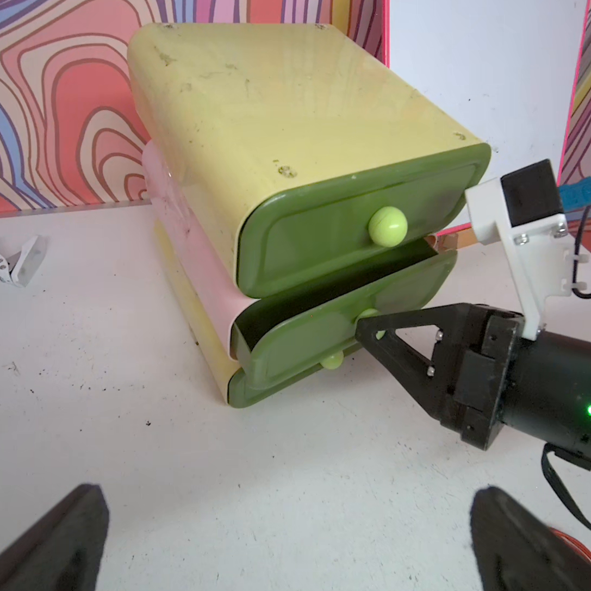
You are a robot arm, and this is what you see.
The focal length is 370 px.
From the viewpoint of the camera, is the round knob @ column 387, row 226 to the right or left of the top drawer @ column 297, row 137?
right

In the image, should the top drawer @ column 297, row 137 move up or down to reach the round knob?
down

